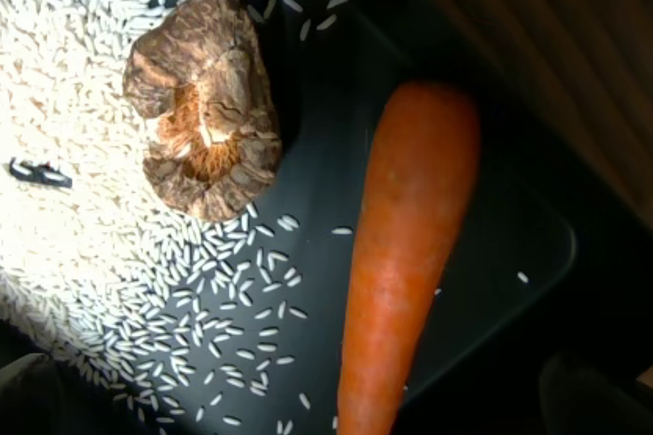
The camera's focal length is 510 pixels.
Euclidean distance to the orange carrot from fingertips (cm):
6
